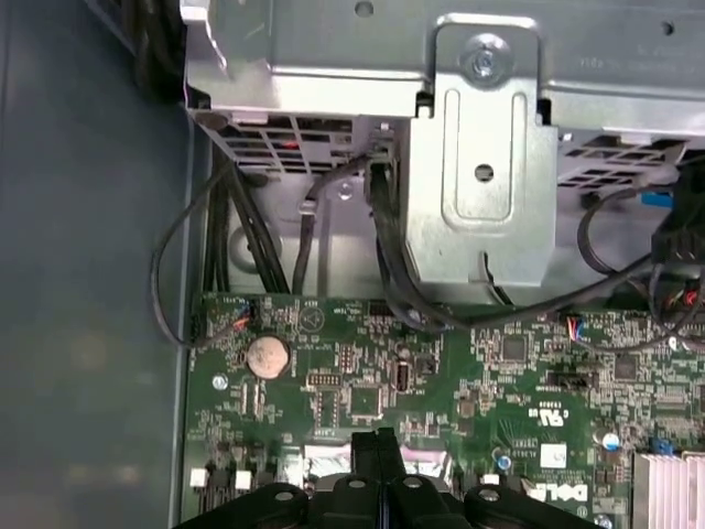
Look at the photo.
Relative to the camera, point (163, 225) sits at a depth of 18.6 cm.
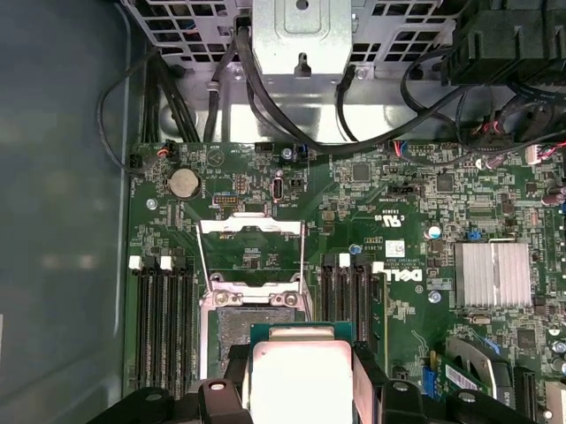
Relative to the camera, point (508, 286) sits at a depth of 22.6 cm.
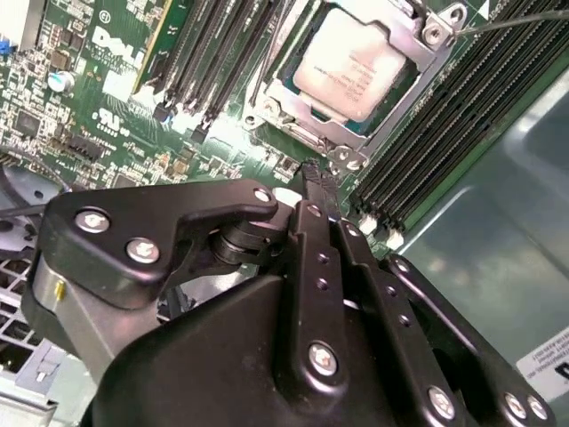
Relative to the camera, point (284, 108) sits at a depth of 17.8 cm.
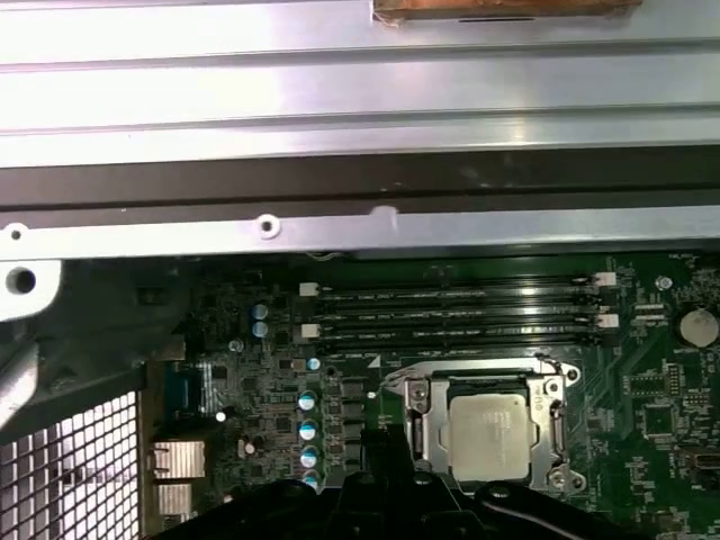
Relative to the camera, point (693, 132) sits at a depth of 26.8 cm.
